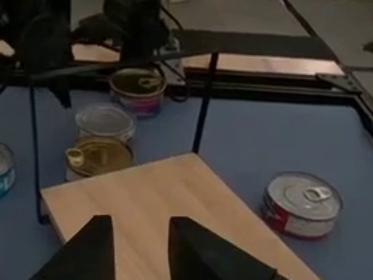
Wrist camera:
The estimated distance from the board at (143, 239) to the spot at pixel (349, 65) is 2.991 meters.
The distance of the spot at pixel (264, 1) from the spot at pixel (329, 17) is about 0.538 meters.
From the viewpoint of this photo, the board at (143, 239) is 0.436 meters away.
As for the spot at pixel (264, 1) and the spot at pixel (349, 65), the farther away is the spot at pixel (264, 1).
